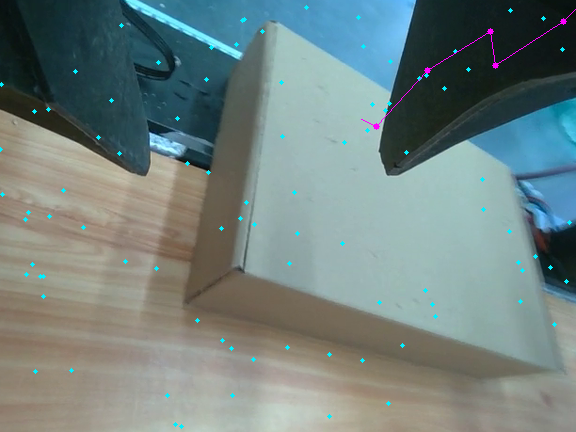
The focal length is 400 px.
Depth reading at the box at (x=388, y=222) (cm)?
The depth is 24.6 cm.
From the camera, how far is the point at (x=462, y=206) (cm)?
About 30.2 cm from the camera.
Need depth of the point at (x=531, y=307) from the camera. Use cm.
It's roughly 30.2 cm from the lens.
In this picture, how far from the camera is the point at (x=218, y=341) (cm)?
21.9 cm from the camera.
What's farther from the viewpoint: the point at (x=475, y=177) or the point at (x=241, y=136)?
I think the point at (x=475, y=177).
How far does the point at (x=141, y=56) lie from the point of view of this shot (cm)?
I'd say 27.5 cm.
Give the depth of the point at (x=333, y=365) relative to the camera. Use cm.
25.7 cm or so.
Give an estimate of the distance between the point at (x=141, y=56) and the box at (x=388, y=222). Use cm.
It comes to 20.1 cm.
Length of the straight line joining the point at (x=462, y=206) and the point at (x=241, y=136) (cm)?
Just about 17.4 cm.
